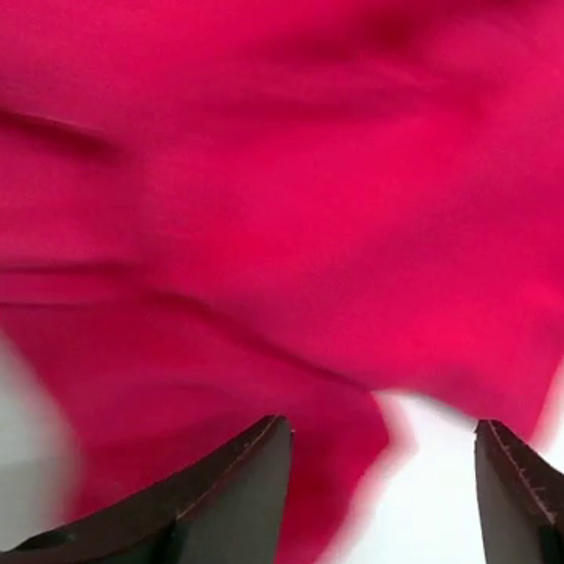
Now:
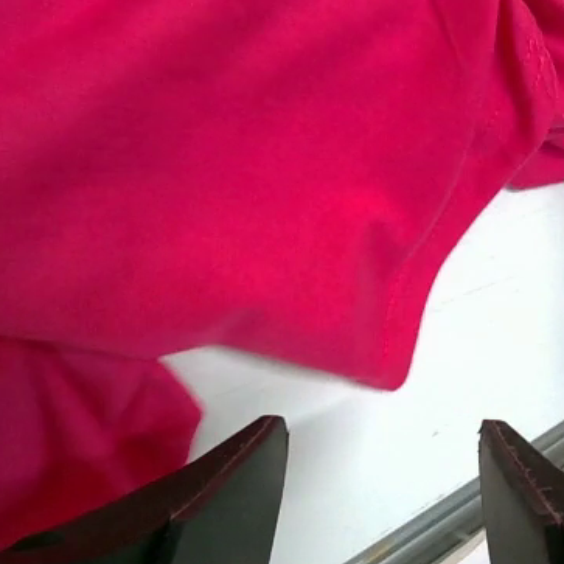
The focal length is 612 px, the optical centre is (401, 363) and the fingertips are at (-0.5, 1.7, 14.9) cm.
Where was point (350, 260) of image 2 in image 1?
[517, 332]
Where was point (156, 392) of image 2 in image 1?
[361, 416]
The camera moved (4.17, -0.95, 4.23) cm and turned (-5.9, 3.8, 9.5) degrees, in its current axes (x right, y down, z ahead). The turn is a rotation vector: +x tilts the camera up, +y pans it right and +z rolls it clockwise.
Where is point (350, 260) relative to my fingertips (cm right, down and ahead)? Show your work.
Match in image 1: (517, 332)
Lens distortion: small
Without the rotation = (517, 332) rotated by (5.9, -3.8, -9.5) degrees = (465, 254)
Parallax in x = 465 - 350 = 115 px
Pixels from centre = 465 - 401 = 64 px
Depth = (focal length × move right - pixels from centre × move ahead) / parallax = (612 × 4.17 - 64 × 4.23) / 115 = (2552.04 - 270.72) / 115 = 2281.32 / 115 = 19.8 cm
Right of the camera = (x - centre x) × depth / focal length = (350 - 401) × 19.8 / 612 = -1.7 cm
Down from the camera = (y - centre y) × depth / focal length = (260 - 363) × 19.8 / 612 = -3.3 cm
Offset = (right, down, depth) - fingertips = (-1.7, -3.3, 19.8) - (-0.5, 1.7, 14.9) = (-1.2, -5.0, 4.9) cm
Between the fingers? no
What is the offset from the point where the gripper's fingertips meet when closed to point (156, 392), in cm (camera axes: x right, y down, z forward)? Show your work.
Match in image 1: (361, 416)
Lens distortion: small
Without the rotation = (361, 416) rotated by (5.9, -3.8, -9.5) degrees = (325, 362)
Parallax in x = 325 - 156 = 169 px
Pixels from centre = 325 - 401 = -76 px
Depth = (focal length × move right - pixels from centre × move ahead) / parallax = (612 × 4.17 - (-76) × 4.23) / 169 = (2552.04 - (-321.48)) / 169 = 2873.52 / 169 = 17.0 cm
Right of the camera = (x - centre x) × depth / focal length = (156 - 401) × 17.0 / 612 = -6.8 cm
Down from the camera = (y - centre y) × depth / focal length = (392 - 363) × 17.0 / 612 = 0.8 cm
Offset = (right, down, depth) - fingertips = (-6.8, 0.8, 17.0) - (-0.5, 1.7, 14.9) = (-6.3, -0.9, 2.1) cm
Between the fingers? no
